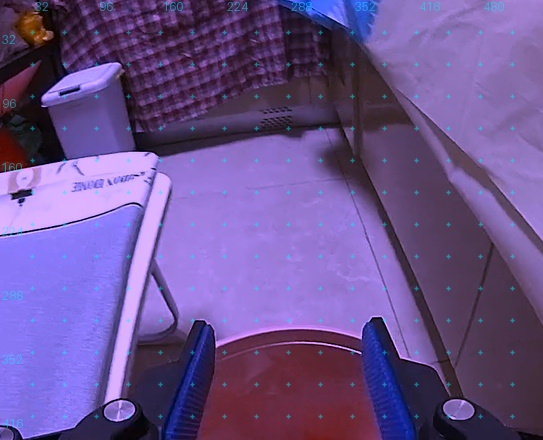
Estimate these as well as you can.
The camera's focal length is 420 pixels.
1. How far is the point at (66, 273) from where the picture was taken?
38.0 centimeters.
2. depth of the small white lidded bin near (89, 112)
100.8 centimeters.
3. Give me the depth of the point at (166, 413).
7.9 centimeters.
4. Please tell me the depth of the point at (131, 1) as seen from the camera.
103.2 centimeters.
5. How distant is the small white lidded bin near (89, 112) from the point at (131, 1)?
34.9 centimeters.
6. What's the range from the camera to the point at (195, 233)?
96.4 centimeters.
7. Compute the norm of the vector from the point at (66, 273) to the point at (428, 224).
44.3 centimeters.
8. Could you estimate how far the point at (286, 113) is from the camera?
130.9 centimeters.
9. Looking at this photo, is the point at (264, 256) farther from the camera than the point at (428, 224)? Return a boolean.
True
